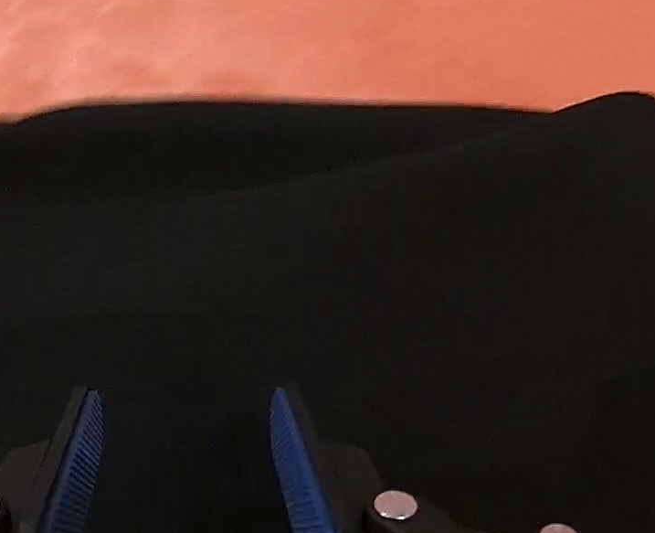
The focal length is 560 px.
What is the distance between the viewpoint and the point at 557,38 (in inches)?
10.92

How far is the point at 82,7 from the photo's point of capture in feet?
1.05

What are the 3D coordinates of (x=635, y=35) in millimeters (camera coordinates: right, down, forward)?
(192, -129, 278)

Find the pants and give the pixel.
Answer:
(278, 282)

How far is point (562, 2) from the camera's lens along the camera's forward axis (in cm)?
29.2

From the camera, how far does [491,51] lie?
0.27 meters

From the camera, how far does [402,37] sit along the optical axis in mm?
282

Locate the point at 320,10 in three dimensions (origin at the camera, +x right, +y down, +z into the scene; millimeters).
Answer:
(2, -143, 296)

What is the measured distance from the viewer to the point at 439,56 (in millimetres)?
273

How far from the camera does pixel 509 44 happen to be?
27.6cm

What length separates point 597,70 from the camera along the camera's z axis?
0.871 feet
